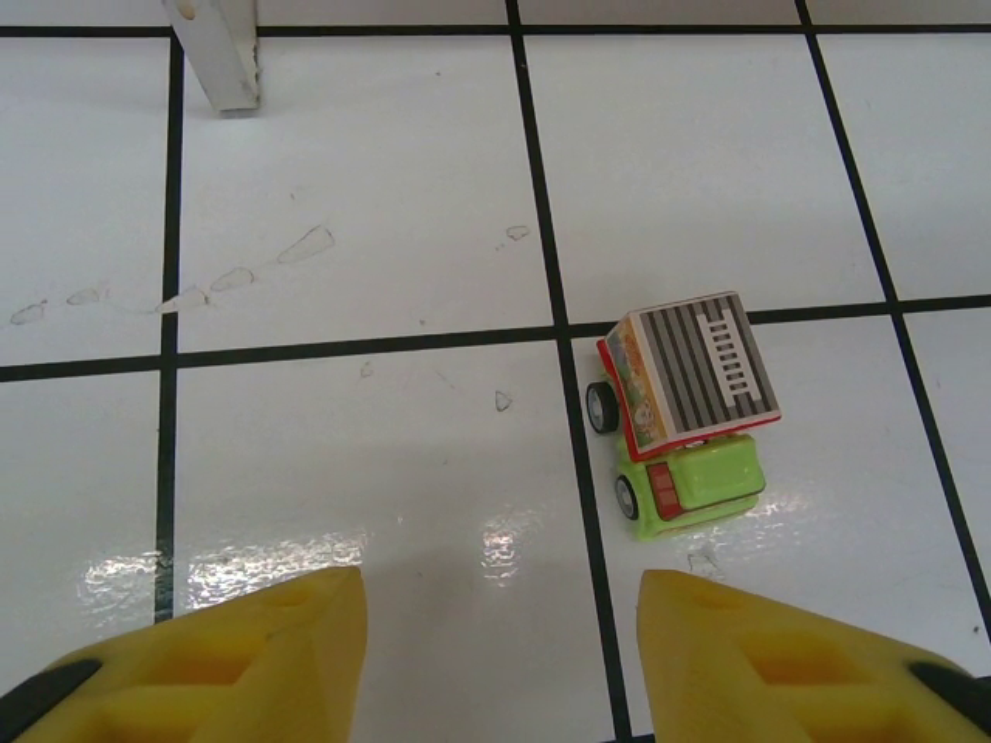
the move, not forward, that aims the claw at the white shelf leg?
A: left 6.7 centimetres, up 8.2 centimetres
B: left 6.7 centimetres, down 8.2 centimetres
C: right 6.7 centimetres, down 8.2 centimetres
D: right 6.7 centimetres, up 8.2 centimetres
A
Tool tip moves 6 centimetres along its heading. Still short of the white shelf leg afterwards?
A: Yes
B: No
A
